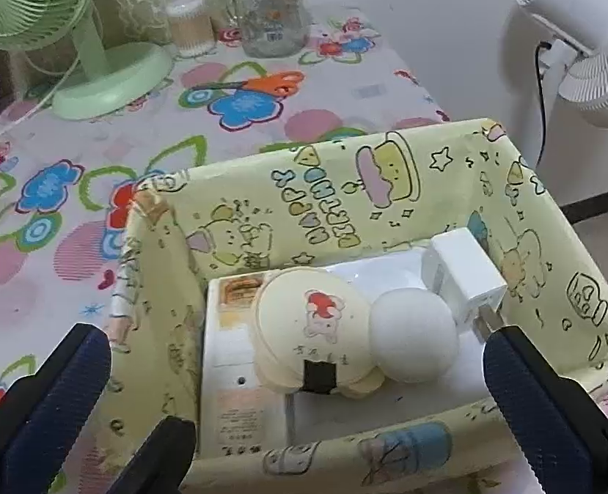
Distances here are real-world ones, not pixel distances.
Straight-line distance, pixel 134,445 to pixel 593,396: 6.4 inches.
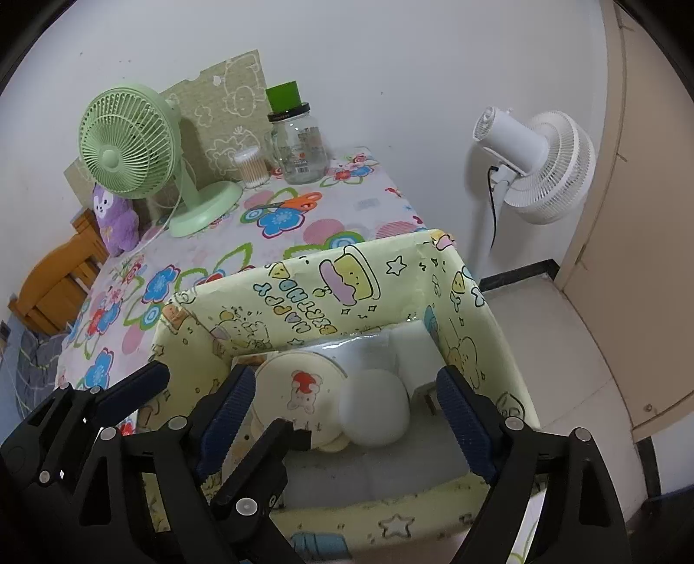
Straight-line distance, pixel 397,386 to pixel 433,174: 24.2 inches.
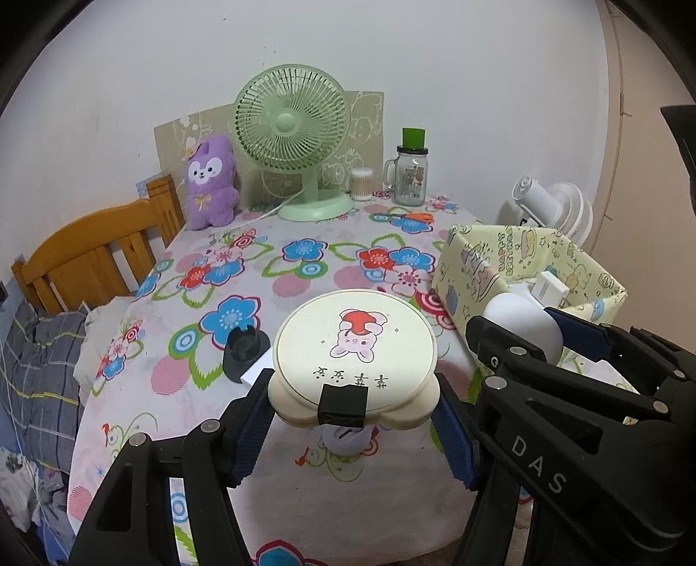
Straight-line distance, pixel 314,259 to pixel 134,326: 12.1 inches.
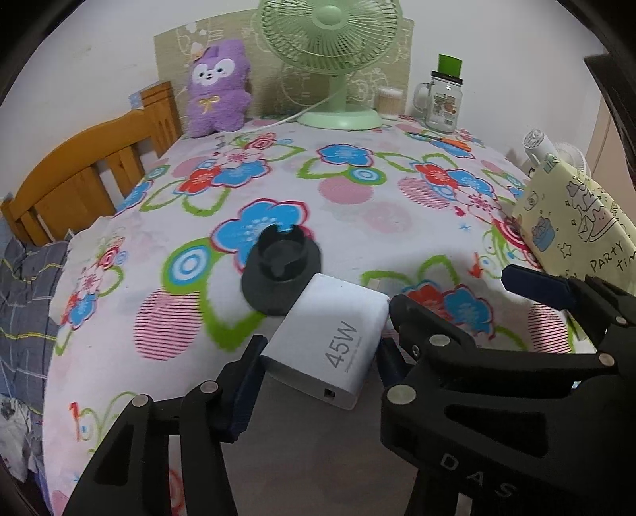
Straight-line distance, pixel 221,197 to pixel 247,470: 9.4 inches.
